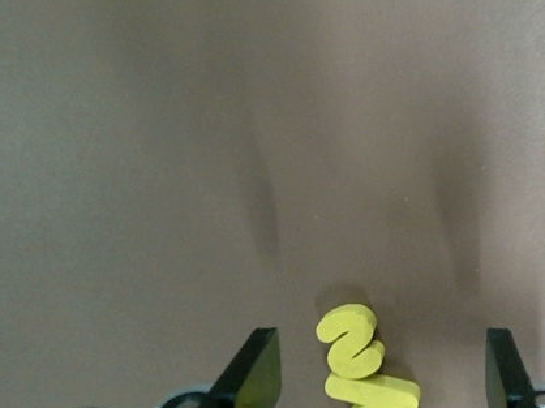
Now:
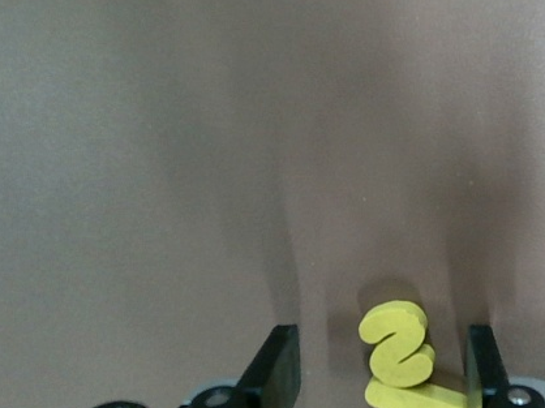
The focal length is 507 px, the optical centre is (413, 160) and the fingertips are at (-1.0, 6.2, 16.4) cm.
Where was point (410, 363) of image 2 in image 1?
[362, 357]
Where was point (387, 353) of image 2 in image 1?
[342, 350]
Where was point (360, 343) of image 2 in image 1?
[318, 343]
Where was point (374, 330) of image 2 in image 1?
[330, 330]
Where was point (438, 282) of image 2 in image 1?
[384, 285]
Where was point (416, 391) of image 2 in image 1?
[369, 381]
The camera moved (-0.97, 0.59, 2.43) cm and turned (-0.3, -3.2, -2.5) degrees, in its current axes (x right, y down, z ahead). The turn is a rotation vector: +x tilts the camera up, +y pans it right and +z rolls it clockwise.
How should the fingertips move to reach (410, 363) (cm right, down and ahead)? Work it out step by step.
In image 1: (362, 357)
Lens distortion: small
Without the rotation = (362, 357) rotated by (0.3, 3.2, 2.5) degrees = (382, 351)
Shift in x = 382 - 410 = -28 px
Pixels from centre = 382 - 413 = -31 px
Depth = (focal length * move right - pixels from centre * move ahead) / shift = (507 * (-0.97) - (-31) * 2.43) / (-28) = (-491.79 - (-75.33)) / (-28) = -416.46 / (-28) = 14.9 cm
Right of the camera = (x - centre x) * depth / focal length = (410 - 413) * 14.9 / 507 = -0.1 cm
Down from the camera = (y - centre y) * depth / focal length = (363 - 160) * 14.9 / 507 = 6.0 cm
Offset = (right, down, depth) - fingertips = (-0.1, 6.0, 14.9) - (-1.0, 6.2, 16.4) = (0.9, -0.2, -1.5) cm
Between the fingers? yes
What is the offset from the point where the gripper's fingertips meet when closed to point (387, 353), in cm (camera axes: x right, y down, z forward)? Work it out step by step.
In image 1: (342, 350)
Lens distortion: small
Without the rotation = (342, 350) rotated by (0.3, 3.2, 2.5) degrees = (363, 343)
Shift in x = 363 - 387 = -24 px
Pixels from centre = 363 - 413 = -50 px
Depth = (focal length * move right - pixels from centre * move ahead) / shift = (507 * (-0.97) - (-50) * 2.43) / (-24) = (-491.79 - (-121.5)) / (-24) = -370.29 / (-24) = 15.4 cm
Right of the camera = (x - centre x) * depth / focal length = (387 - 413) * 15.4 / 507 = -0.8 cm
Down from the camera = (y - centre y) * depth / focal length = (353 - 160) * 15.4 / 507 = 5.9 cm
Offset = (right, down, depth) - fingertips = (-0.8, 5.9, 15.4) - (-1.0, 6.2, 16.4) = (0.2, -0.3, -1.0) cm
Between the fingers? yes
